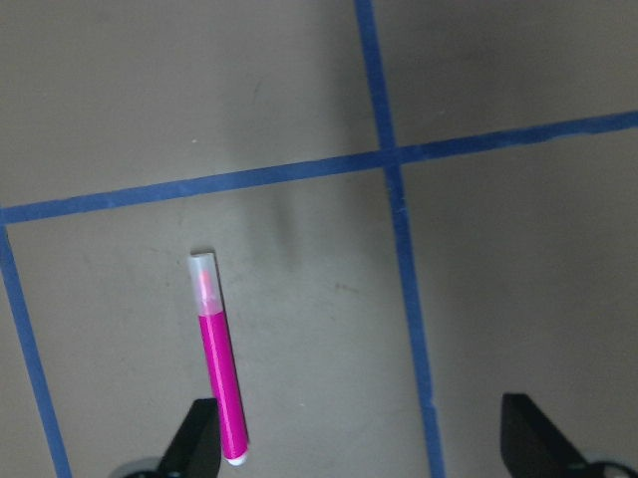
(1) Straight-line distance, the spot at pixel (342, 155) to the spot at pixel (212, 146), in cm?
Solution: 7.8 centimetres
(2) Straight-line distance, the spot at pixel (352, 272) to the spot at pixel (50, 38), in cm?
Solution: 22.5 centimetres
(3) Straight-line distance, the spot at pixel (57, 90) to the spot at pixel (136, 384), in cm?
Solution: 18.8 centimetres
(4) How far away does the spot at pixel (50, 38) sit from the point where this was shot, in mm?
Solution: 267 millimetres
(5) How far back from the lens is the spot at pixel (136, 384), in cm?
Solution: 30.0 centimetres
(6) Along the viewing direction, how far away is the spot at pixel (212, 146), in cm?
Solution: 27.7 centimetres
